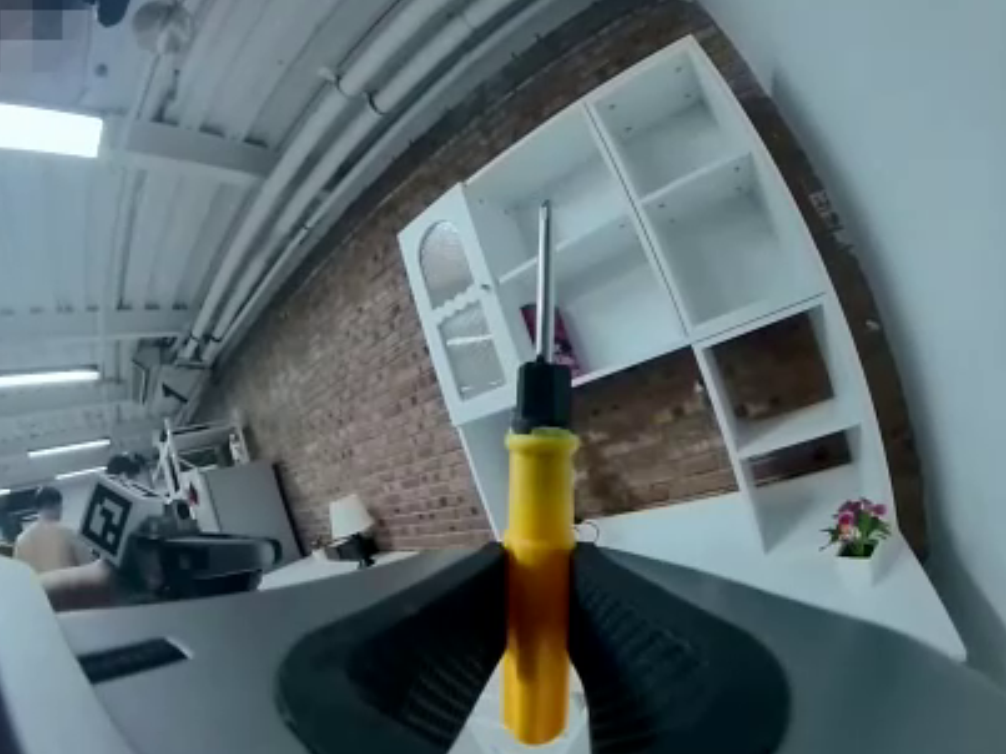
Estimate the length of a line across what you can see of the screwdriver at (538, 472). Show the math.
Real size ≈ 1.7 cm
Edges: (510, 472), (572, 474)
Apparent size = √((572 − 510)² + (474 − 472)²) = 62 px
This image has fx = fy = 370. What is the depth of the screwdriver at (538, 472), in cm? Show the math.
Distance = focal length × real size / apparent size = 370 × 1.7 / 62 = 10.1 cm
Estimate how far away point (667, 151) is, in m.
0.96
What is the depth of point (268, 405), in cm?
248.6
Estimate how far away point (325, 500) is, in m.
2.17
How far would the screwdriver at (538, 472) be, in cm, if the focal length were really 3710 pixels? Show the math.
Distance = focal length × real size / apparent size = 3710 × 1.7 / 62 = 101.7 cm
